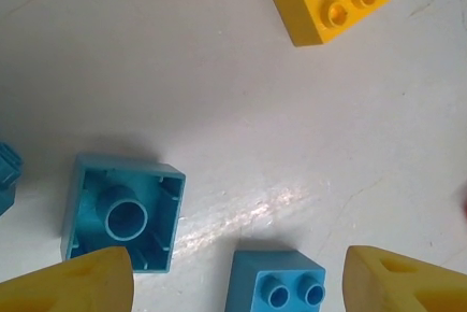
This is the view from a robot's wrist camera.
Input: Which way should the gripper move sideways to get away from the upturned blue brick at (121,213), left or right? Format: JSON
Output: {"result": "right"}
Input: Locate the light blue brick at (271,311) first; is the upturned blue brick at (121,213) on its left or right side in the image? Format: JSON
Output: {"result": "left"}
